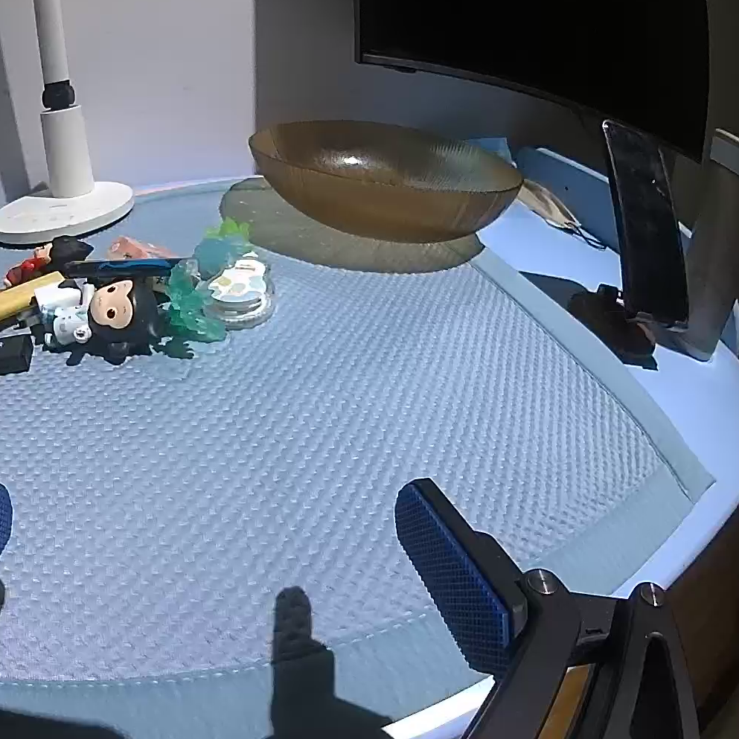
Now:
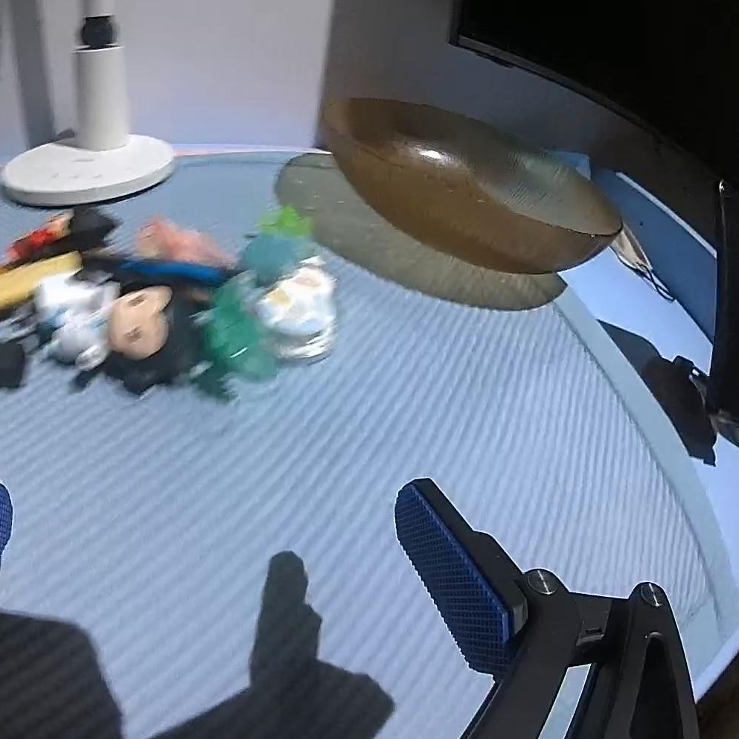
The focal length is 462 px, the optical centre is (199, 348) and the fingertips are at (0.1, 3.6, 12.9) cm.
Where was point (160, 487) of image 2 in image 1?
[139, 421]
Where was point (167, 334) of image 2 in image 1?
[135, 310]
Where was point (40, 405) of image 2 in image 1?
[42, 380]
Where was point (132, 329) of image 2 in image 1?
[109, 309]
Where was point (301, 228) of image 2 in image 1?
[239, 233]
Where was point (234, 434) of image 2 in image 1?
[194, 380]
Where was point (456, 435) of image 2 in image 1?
[386, 365]
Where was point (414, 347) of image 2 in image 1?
[340, 307]
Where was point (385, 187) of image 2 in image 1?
[308, 192]
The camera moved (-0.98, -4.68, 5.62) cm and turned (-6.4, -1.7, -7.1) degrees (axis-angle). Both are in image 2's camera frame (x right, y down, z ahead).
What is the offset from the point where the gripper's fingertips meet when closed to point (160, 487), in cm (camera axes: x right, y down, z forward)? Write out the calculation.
Same point in image 1: (139, 421)
Lens distortion: small
Corrected for the turn = (139, 421) rotated by (6.4, 1.7, 7.1) degrees = (148, 362)
Parallax in y = 362 - 487 = -125 px
Pixels from centre = 362 - 348 = 14 px
Depth = (focal length * move down - pixels from centre * move ahead) / parallax = (462 * (-4.68) - 14 * 5.62) / (-125) = (-2162.16 - 78.68) / (-125) = -2240.84 / (-125) = 17.9 cm
Right of the camera = (x - centre x) * depth / focal length = (160 - 199) * 17.9 / 462 = -1.5 cm
Down from the camera = (y - centre y) * depth / focal length = (487 - 348) * 17.9 / 462 = 5.4 cm
From the fingertips = (right, down, depth) - fingertips = (-1.5, 5.4, 17.9) - (0.1, 3.6, 12.9) = (-1.6, 1.8, 5.0) cm
Would the fingertips close on that exact spot? no
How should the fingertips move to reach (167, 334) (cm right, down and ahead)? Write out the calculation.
Same point in image 1: (135, 310)
Lens distortion: small
Corrected for the turn = (135, 310) rotated by (6.4, 1.7, 7.1) degrees = (156, 251)
Parallax in y = 251 - 334 = -83 px
Pixels from centre = 251 - 348 = -97 px
Depth = (focal length * move down - pixels from centre * move ahead) / parallax = (462 * (-4.68) - (-97) * 5.62) / (-83) = (-2162.16 - (-545.14)) / (-83) = -1617.02 / (-83) = 19.5 cm
Right of the camera = (x - centre x) * depth / focal length = (167 - 199) * 19.5 / 462 = -1.4 cm
Down from the camera = (y - centre y) * depth / focal length = (334 - 348) * 19.5 / 462 = -0.6 cm
From the fingertips = (right, down, depth) - fingertips = (-1.4, -0.6, 19.5) - (0.1, 3.6, 12.9) = (-1.5, -4.2, 6.6) cm
Would the fingertips close on that exact spot? no
